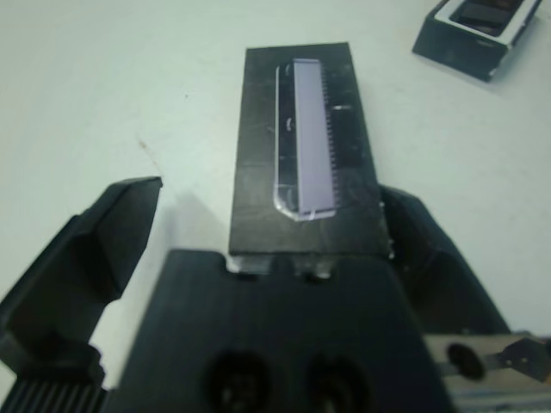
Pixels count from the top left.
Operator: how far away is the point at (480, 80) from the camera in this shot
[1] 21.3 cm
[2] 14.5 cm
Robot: 2
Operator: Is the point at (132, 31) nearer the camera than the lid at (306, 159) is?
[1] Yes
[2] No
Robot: 2
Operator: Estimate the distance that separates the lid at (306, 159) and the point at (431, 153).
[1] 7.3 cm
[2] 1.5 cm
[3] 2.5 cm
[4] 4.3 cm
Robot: 1
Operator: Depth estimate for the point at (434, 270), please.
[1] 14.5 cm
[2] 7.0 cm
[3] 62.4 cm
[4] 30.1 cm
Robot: 2
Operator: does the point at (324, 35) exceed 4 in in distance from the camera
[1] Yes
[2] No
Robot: 1
